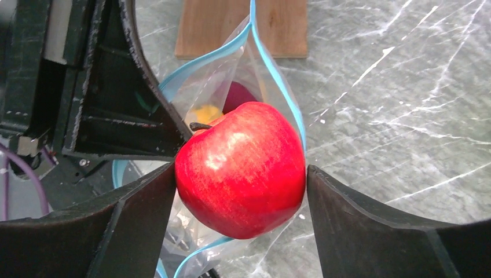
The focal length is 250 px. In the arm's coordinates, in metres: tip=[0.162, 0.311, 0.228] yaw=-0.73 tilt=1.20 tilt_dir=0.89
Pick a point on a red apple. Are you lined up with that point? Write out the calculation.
Red apple: at (241, 158)
Where the gripper would land, going straight down: (240, 169)
Gap right in the image ≈ 0.005 m
Gap up in the image ≈ -0.001 m
Image right, in the arm's axes = (cos(yaw), sin(yaw)) = (cos(-0.73), sin(-0.73)) = (0.745, -0.667)
Image up, in the arm's axes = (-sin(yaw), cos(yaw)) = (0.667, 0.745)
Move = gap right × image right + gap up × image up = 0.005 × (0.745, -0.667) + (-0.001) × (0.667, 0.745) = (0.003, -0.004) m
Goal = tip + move = (0.162, 0.311) + (0.003, -0.004) = (0.165, 0.307) m
Length of the move = √(0.003² + (-0.004)²) = 0.005 m
Lined up (within 0.02 m)? 0.005 < 0.02, so yes
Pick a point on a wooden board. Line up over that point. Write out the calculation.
Wooden board: at (212, 17)
Where the gripper would land, going straight down: (240, 169)
Gap right in the image ≈ -0.086 m
Gap up in the image ≈ 0.309 m
Image right, in the arm's axes = (cos(yaw), sin(yaw)) = (cos(-0.73), sin(-0.73)) = (0.745, -0.667)
Image up, in the arm's axes = (-sin(yaw), cos(yaw)) = (0.667, 0.745)
Move = gap right × image right + gap up × image up = -0.086 × (0.745, -0.667) + 0.309 × (0.667, 0.745) = (0.142, 0.288) m
Goal = tip + move = (0.162, 0.311) + (0.142, 0.288) = (0.304, 0.599) m
Length of the move = √(0.142² + 0.288²) = 0.321 m
Lined up before the move (within 0.02 m)? 0.321 ≥ 0.02, so no
